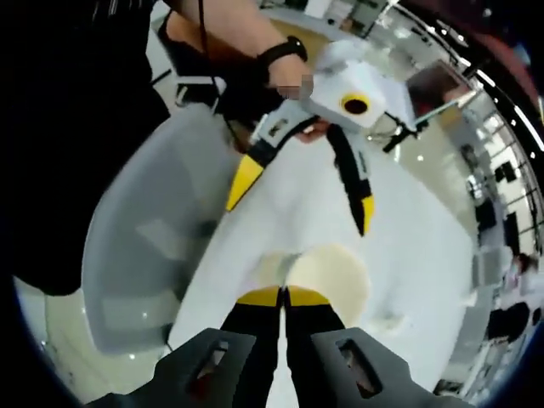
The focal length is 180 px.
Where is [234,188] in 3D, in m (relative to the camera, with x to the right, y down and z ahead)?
(-0.043, -0.017, 0.158)

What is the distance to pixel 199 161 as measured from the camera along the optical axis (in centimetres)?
28.9

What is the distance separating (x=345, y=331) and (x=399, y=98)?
663mm

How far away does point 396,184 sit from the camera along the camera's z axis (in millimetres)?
487

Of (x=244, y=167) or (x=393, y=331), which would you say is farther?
(x=393, y=331)

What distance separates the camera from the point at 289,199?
0.380 meters

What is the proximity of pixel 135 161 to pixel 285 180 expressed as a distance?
0.971 feet

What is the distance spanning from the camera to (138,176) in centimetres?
18.9

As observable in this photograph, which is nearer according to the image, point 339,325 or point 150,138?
point 339,325

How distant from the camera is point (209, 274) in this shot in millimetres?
294

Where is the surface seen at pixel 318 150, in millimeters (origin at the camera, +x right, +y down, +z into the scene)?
(95, -144, 443)

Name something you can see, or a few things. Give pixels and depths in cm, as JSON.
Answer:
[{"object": "grey chair", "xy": [140, 255], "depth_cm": 22.0}]

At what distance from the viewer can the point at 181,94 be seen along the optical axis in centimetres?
68.2

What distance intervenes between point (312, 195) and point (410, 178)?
0.417m

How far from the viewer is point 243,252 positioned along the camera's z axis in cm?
32.2

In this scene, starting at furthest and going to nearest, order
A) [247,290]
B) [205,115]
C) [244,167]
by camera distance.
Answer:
[247,290] → [205,115] → [244,167]

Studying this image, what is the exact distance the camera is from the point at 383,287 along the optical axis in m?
0.366

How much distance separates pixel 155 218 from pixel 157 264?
0.291 ft
